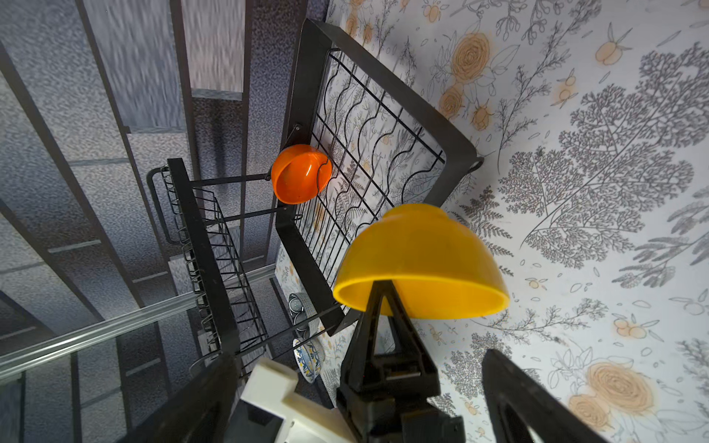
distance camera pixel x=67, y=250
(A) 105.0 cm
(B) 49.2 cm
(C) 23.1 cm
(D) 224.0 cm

(B)

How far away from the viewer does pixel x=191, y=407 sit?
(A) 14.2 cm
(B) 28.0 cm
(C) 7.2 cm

(C)

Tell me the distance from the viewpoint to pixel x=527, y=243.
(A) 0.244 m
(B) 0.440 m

(A)

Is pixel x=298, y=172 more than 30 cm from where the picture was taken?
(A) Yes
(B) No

(A)

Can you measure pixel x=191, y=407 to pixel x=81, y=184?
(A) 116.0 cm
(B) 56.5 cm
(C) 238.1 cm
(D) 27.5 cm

(B)

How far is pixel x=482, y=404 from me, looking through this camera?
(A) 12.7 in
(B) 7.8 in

(A)

